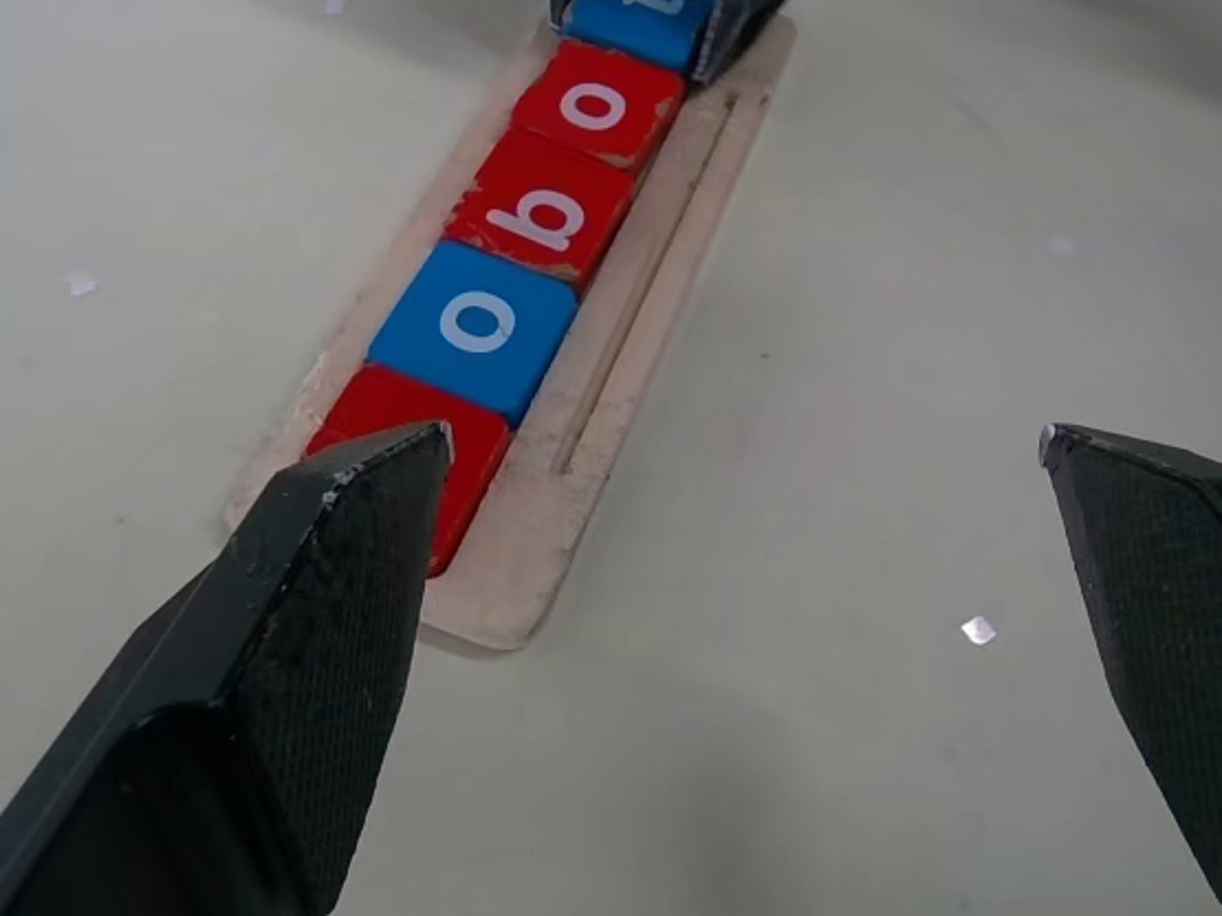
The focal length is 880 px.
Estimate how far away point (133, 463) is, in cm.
15.9
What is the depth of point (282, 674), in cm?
6.2
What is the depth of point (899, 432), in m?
0.17
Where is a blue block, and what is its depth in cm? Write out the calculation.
Position in the image: (481, 322)
Opposite edges: (406, 294), (551, 359)
Size in the image = √((551 − 406)² + (359 − 294)²) = 159 px
Actual size ≈ 3.1 cm
Depth = focal length × actual size / size in the image = 880 × 3.1 / 159 = 17.2 cm
